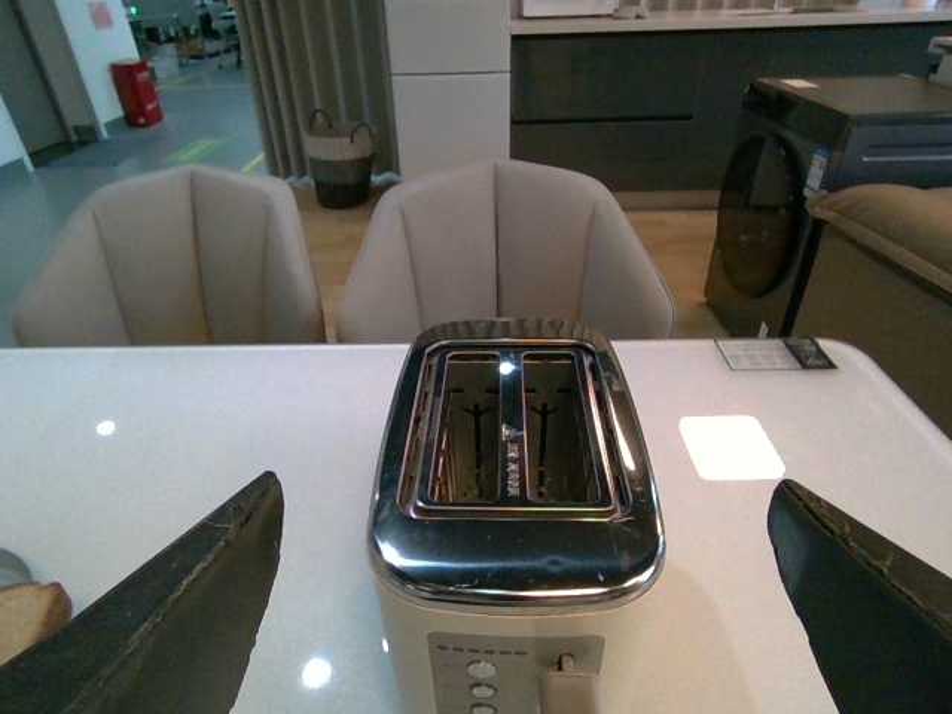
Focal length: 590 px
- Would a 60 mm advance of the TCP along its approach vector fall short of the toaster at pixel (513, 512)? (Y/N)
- Y
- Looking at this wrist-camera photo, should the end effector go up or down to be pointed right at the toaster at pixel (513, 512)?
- down
